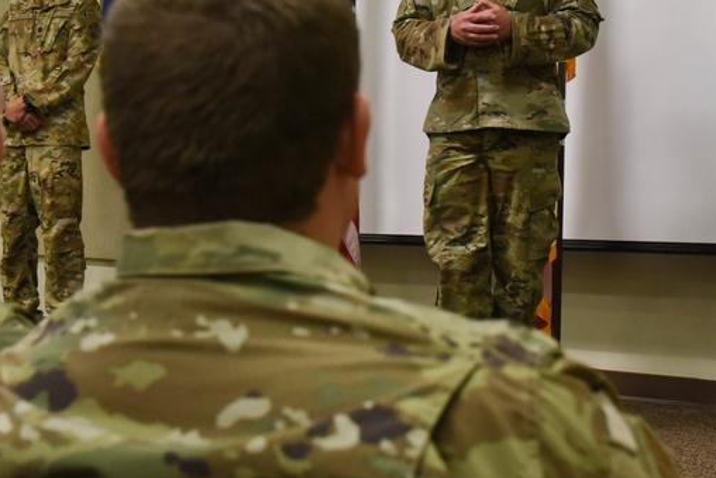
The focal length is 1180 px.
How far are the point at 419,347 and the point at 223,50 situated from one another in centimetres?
20

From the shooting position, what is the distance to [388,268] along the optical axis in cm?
460

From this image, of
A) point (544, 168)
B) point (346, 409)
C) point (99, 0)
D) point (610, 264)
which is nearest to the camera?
point (346, 409)

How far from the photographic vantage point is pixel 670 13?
3.86m

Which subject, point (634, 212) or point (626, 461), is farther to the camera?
point (634, 212)

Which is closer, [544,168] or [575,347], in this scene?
[544,168]

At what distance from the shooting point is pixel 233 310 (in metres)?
0.65

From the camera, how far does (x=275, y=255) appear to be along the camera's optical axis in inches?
25.7

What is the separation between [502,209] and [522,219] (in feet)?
0.26

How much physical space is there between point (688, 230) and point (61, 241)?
2.47m

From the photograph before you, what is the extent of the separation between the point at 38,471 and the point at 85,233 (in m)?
4.95

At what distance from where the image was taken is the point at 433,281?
451cm

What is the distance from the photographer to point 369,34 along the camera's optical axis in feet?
14.5

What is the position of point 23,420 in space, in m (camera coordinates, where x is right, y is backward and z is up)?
(-0.19, -0.66, -0.10)

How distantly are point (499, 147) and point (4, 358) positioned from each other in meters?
2.84

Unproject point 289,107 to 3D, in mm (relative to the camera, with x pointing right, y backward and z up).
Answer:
(-39, -671, 75)

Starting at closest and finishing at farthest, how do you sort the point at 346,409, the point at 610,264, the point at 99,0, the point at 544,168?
the point at 346,409 < the point at 544,168 < the point at 610,264 < the point at 99,0

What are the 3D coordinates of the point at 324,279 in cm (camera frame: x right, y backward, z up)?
(-2, -66, -2)

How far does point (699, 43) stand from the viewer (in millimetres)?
3812

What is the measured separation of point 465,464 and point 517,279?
2.94m

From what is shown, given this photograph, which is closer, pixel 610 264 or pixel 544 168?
pixel 544 168

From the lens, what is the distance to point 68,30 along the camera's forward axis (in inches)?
191

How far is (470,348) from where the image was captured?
61 centimetres
